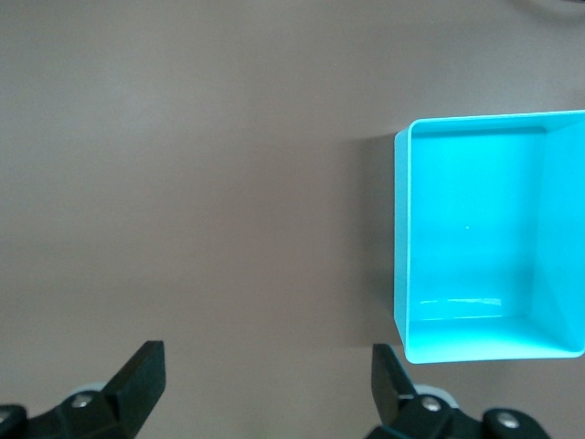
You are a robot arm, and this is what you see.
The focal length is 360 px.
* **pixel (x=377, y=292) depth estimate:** 22 inches
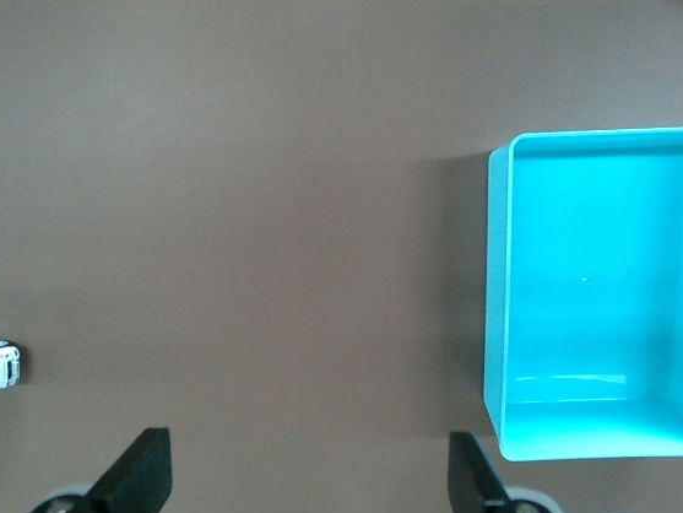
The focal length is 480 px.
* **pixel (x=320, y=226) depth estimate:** 21 inches
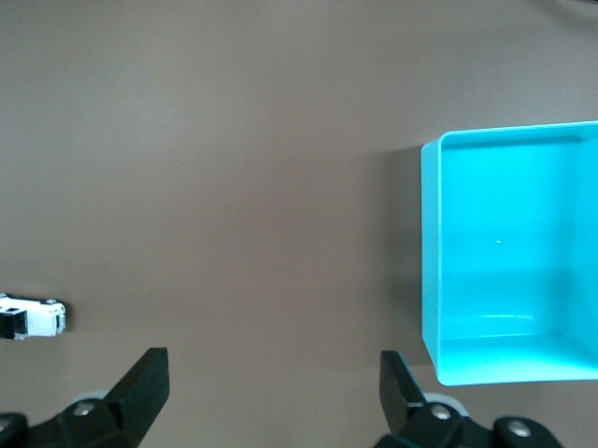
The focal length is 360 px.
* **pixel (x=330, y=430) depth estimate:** 24 inches
